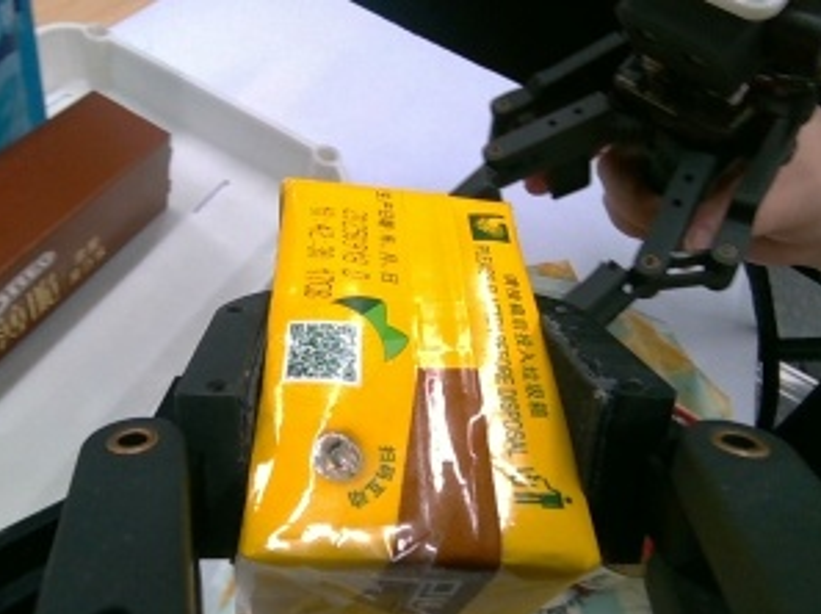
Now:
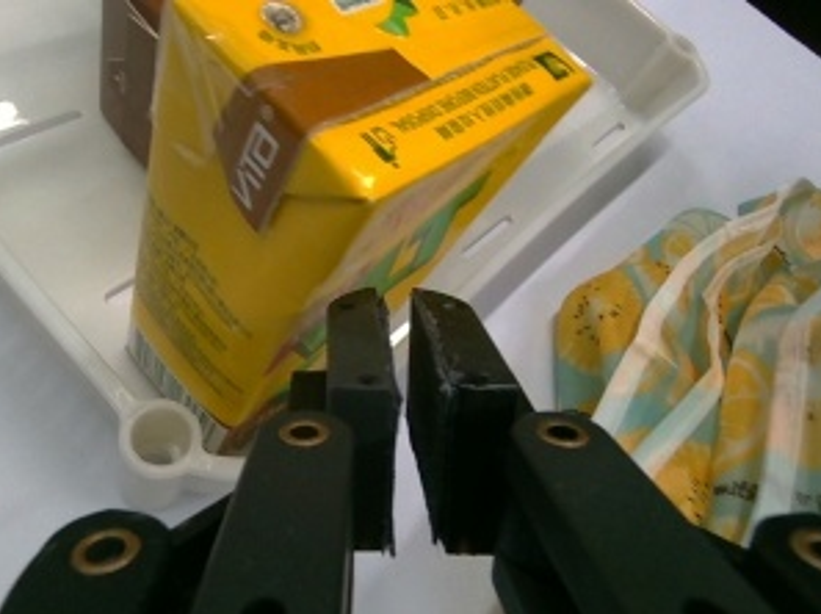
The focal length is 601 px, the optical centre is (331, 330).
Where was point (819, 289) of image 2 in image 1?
hidden
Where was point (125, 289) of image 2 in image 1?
out of view
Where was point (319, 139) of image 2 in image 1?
moved
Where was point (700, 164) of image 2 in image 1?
hidden
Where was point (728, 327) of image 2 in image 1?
hidden
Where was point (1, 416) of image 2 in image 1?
out of view
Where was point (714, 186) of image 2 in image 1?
hidden
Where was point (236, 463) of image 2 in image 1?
out of view
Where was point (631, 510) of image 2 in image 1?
on the gripper
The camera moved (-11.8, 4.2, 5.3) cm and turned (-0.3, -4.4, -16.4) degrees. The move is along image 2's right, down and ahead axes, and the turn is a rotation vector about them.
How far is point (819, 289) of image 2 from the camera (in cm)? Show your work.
In image 1: hidden, so can't triangulate
Depth ≈ 18.2 cm
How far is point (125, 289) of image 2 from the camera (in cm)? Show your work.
In image 1: out of view, so can't triangulate
Depth ≈ 17.5 cm
